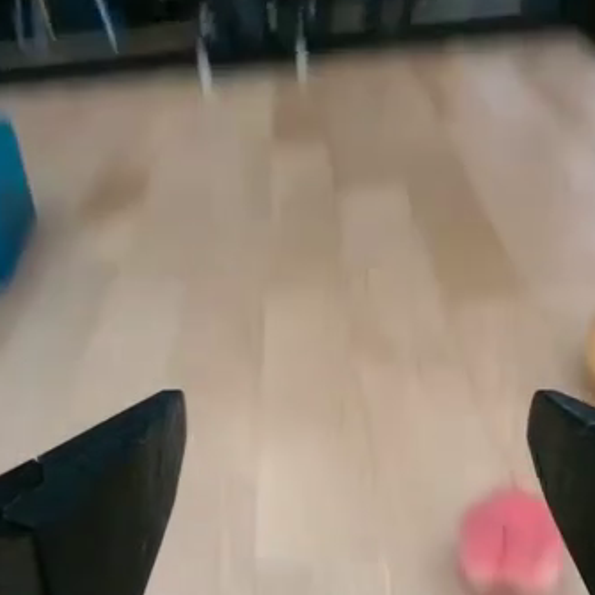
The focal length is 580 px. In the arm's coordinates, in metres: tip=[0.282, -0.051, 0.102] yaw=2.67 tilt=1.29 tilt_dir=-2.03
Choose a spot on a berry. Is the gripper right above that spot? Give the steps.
Berry: at (512, 539)
Spot straight below the gripper: below the image
Gap right in the image ≈ 0.050 m
Gap up in the image ≈ 0.027 m
Image right, in the arm's axes = (cos(yaw), sin(yaw)) = (cos(2.67), sin(2.67)) = (-0.891, 0.454)
Image up, in the arm's axes = (-sin(yaw), cos(yaw)) = (-0.454, -0.891)
Move = gap right × image right + gap up × image up = 0.050 × (-0.891, 0.454) + 0.027 × (-0.454, -0.891) = (-0.057, -0.001) m
Goal = tip + move = (0.282, -0.051) + (-0.057, -0.001) = (0.225, -0.052) m
Length of the move = √((-0.057)² + (-0.001)²) = 0.057 m
Lined up (within 0.02 m)? 0.057 ≥ 0.02, so no
